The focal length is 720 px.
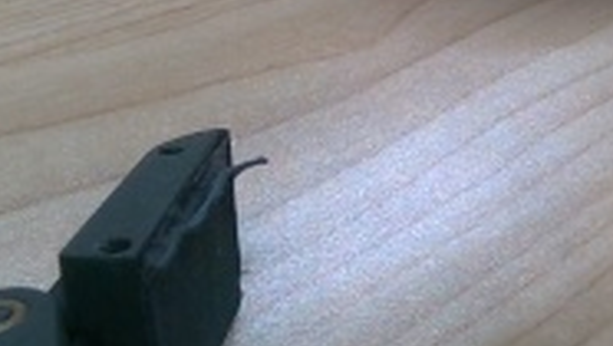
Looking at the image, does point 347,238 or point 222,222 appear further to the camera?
point 347,238

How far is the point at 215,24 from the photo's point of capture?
0.437 ft

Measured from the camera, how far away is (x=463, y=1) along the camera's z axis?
0.146 meters

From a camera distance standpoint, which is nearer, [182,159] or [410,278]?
[182,159]

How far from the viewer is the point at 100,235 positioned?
0.233 ft

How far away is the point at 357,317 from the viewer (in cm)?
11.0

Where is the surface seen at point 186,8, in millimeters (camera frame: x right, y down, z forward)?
(-21, -30, 134)

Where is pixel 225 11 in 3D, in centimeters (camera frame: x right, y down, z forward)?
(-1.4, -3.0, 13.5)

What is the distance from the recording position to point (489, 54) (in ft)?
0.460

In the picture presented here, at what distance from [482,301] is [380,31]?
0.056m

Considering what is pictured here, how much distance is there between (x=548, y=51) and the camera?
143mm

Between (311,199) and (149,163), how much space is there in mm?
38

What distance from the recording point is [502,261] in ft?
0.386

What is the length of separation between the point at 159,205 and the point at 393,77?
69 millimetres

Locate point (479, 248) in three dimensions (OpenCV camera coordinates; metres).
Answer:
(0.029, 0.013, 0.118)

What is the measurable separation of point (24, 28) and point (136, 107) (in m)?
0.024

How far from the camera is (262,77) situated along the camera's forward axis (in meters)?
0.129

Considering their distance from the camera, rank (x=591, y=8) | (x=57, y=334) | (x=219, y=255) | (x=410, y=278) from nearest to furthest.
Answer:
(x=57, y=334) → (x=219, y=255) → (x=410, y=278) → (x=591, y=8)

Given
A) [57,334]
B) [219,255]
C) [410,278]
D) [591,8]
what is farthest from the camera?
[591,8]

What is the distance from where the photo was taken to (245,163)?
120 millimetres

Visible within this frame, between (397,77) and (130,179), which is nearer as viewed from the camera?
(130,179)

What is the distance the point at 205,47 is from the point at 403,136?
0.126ft

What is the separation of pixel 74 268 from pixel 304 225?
52 millimetres
